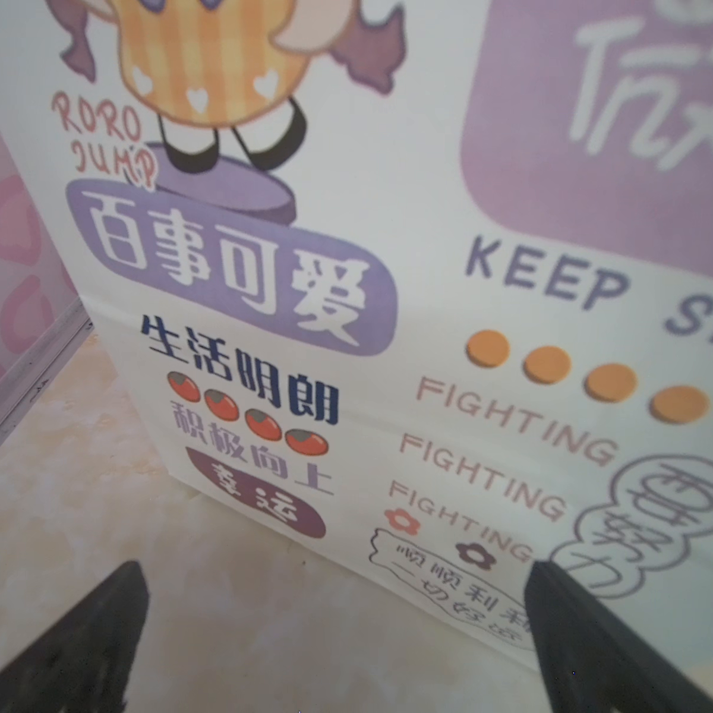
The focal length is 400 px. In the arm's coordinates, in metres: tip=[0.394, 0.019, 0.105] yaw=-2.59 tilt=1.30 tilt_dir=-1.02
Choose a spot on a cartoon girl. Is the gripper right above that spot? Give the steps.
Cartoon girl: pixel (213, 57)
Where the gripper would land: (326, 685)
Offset right in the image ≈ -0.022 m
Offset up in the image ≈ 0.048 m
Image right, in the arm's axes = (cos(yaw), sin(yaw)) = (cos(-2.59), sin(-2.59)) = (-0.852, -0.524)
Image up, in the arm's axes = (-sin(yaw), cos(yaw)) = (0.524, -0.852)
Move = offset right × image right + offset up × image up = -0.022 × (-0.852, -0.524) + 0.048 × (0.524, -0.852) = (0.044, -0.029) m
Goal = tip + move = (0.394, 0.019) + (0.044, -0.029) = (0.438, -0.010) m
Distance to move = √(0.044² + (-0.029)²) = 0.053 m
Lined up (within 0.02 m)? 0.053 ≥ 0.02, so no
